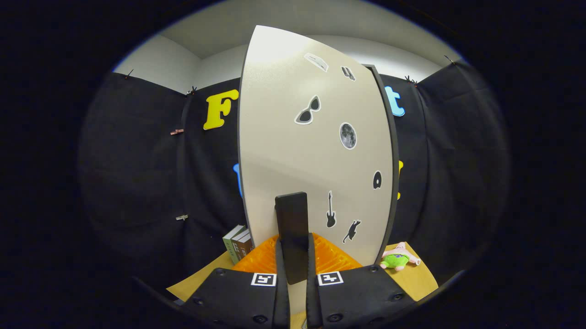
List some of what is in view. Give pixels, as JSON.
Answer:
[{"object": "guitar", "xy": [330, 211]}, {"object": "cat", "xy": [351, 230]}, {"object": "wooden tabletop", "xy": [419, 276]}, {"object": "moon", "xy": [348, 135]}]

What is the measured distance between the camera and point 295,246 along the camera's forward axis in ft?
0.42

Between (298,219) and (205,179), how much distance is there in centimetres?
70.4

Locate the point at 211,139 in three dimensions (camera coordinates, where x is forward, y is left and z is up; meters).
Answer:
(0.675, 0.446, 0.187)

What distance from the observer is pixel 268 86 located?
0.13m

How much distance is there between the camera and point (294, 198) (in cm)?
12.9

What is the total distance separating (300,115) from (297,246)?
5.98 inches

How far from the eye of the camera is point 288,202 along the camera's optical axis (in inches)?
4.97

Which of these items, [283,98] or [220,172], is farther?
[220,172]

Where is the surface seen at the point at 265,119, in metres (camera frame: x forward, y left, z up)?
(0.128, 0.029, 0.054)

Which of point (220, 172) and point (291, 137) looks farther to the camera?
point (220, 172)

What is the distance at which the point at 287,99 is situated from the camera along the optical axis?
5.43 inches

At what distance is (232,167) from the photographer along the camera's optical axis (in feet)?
2.24

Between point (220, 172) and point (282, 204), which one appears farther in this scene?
point (220, 172)

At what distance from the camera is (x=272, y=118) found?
0.13 metres

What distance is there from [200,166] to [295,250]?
28.91 inches

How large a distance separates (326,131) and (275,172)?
0.263ft

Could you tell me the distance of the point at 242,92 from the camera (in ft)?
0.37
